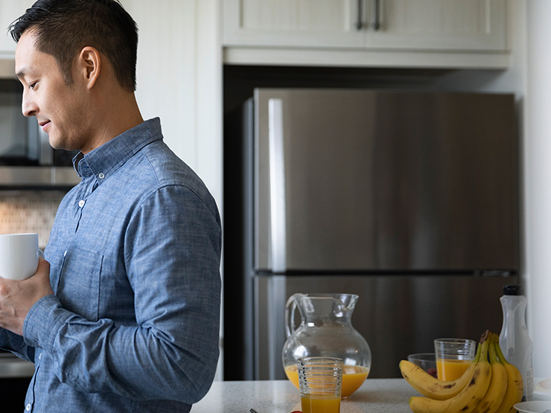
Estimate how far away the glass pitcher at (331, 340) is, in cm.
123.0
